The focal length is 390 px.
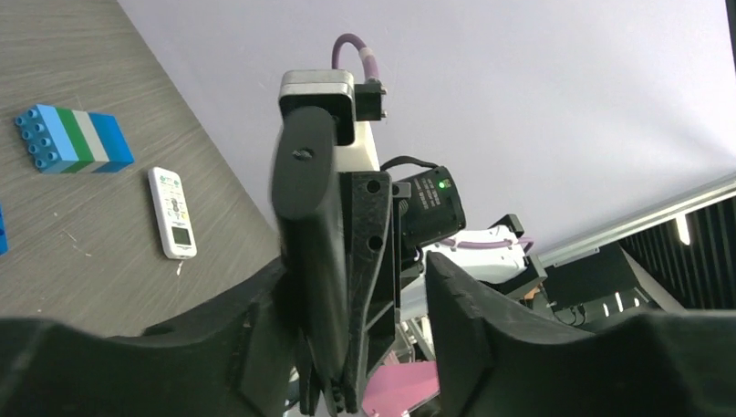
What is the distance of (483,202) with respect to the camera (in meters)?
0.85

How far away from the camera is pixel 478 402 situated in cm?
7.3

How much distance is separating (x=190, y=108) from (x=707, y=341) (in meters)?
0.82

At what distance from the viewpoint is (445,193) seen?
30.9 cm

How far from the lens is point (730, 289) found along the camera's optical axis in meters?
3.30

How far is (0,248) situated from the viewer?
32.3 centimetres

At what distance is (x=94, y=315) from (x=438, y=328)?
1.387 ft

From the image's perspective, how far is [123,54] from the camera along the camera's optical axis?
620 mm

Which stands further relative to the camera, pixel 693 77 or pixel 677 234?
pixel 677 234

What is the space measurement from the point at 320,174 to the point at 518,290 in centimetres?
46.4

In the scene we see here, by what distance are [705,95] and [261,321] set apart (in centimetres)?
97.9

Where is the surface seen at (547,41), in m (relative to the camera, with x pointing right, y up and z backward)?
(0.328, 0.305, -0.710)

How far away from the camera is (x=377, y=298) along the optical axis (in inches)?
8.80

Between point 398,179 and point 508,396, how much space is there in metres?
0.75

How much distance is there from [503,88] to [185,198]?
0.60 m

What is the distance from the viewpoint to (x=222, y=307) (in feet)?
0.28

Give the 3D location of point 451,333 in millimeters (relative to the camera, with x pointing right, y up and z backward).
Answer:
(20, -29, -92)

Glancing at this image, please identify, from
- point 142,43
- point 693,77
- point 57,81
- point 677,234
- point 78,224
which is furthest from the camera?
point 677,234

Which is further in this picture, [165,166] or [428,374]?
[428,374]

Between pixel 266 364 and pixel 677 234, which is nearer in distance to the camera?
pixel 266 364

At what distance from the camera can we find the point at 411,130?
0.78 meters

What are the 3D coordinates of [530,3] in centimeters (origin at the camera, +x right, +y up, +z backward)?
(28.6, 36.1, -68.4)

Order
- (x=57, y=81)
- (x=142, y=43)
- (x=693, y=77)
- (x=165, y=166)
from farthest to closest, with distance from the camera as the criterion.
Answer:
(x=693, y=77), (x=142, y=43), (x=165, y=166), (x=57, y=81)
